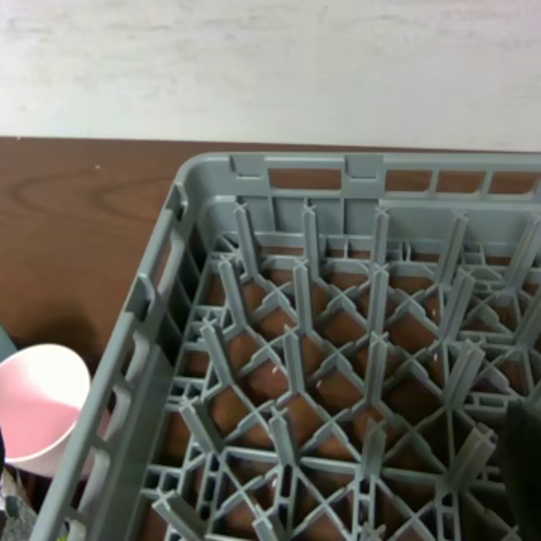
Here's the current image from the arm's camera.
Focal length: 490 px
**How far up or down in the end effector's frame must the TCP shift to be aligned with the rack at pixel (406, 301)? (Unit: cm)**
It's 11.1 centimetres down in the gripper's frame.

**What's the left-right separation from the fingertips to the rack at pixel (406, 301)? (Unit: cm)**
From here, 12.0 centimetres right.

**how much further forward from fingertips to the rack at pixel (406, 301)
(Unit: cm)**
26.6 centimetres ahead.

